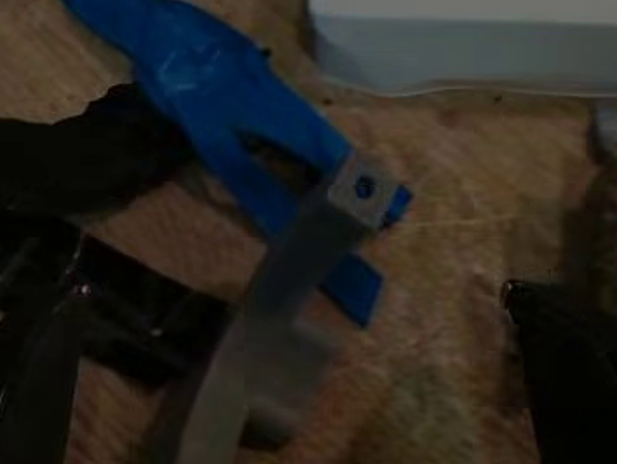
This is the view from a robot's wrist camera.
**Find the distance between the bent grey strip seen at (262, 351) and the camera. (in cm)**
12.7 centimetres

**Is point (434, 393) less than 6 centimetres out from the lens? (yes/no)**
no

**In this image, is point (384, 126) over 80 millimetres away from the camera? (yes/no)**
yes

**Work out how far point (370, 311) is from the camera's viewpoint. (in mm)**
138 millimetres

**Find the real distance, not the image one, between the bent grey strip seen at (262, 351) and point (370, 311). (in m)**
0.023 metres

